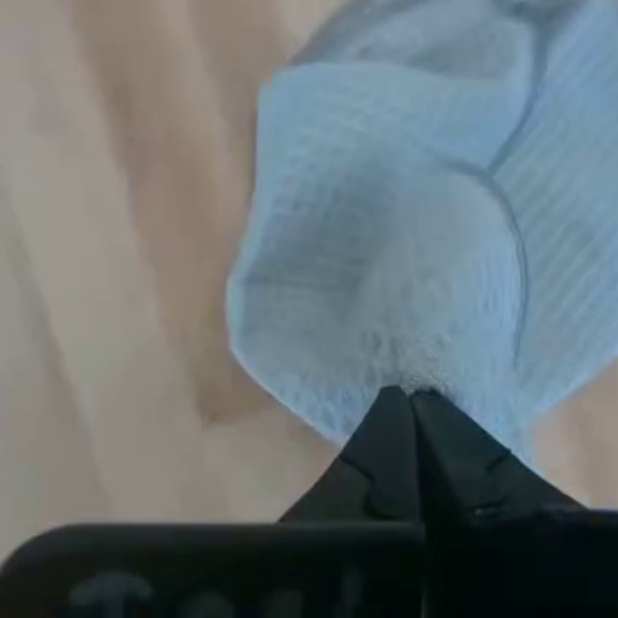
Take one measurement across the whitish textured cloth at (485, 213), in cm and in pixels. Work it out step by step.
True size: about 19.2 cm
Endpoints: (317, 35), (617, 354)
Apparent size = sqrt((617 - 317)^2 + (354 - 35)^2) = 438 px
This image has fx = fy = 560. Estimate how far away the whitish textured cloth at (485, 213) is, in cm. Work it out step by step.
Depth = focal length * true size / apparent size = 560 * 19.2 / 438 = 24.5 cm
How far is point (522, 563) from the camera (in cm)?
5.0
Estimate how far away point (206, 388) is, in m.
0.225
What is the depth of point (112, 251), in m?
0.220
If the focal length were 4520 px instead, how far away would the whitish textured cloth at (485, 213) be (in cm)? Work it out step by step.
Depth = focal length * true size / apparent size = 4520 * 19.2 / 438 = 198.1 cm
